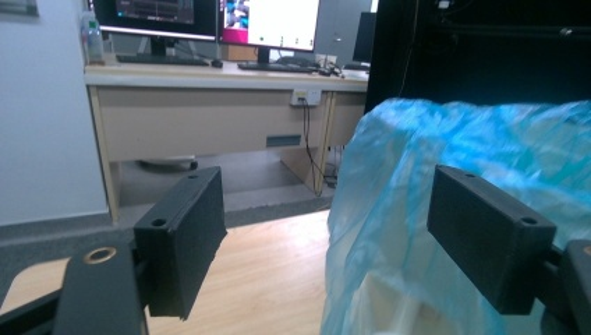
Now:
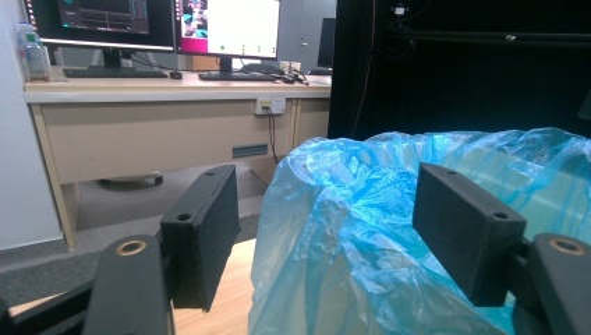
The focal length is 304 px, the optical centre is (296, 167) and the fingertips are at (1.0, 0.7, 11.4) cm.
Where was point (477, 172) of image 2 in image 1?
[541, 143]
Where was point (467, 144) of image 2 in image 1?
[535, 114]
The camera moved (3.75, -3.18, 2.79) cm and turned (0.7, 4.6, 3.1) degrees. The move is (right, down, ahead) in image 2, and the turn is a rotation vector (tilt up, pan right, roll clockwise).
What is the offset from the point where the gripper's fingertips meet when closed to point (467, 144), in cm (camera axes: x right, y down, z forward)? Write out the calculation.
Match in image 1: (535, 114)
Lens distortion: small
Without the rotation = (535, 114) rotated by (-0.7, -4.6, -3.1) degrees = (494, 109)
Disparity in y = 109 - 144 = -35 px
Pixels from centre = 109 - 167 = -58 px
Depth = (focal length * move down - pixels from centre * move ahead) / disparity = (304 * (-3.18) - (-58) * 2.79) / (-35) = (-966.72 - (-161.82)) / (-35) = -804.9 / (-35) = 23.0 cm
Right of the camera ~ 13.1 cm
Down from the camera ~ -1.8 cm
Offset = (right, down, depth) - fingertips = (13.1, -1.8, 23.0) - (1.0, 0.7, 11.4) = (12.1, -2.5, 11.6) cm
Would the fingertips close on that exact spot? no
